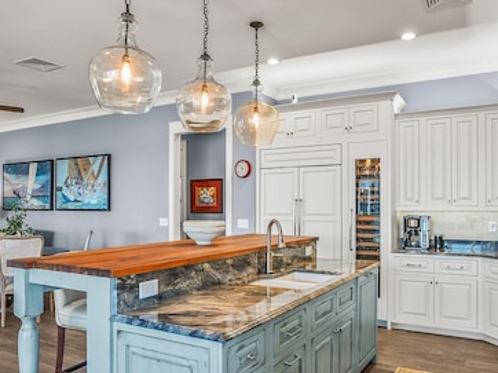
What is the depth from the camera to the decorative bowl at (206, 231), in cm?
288.9
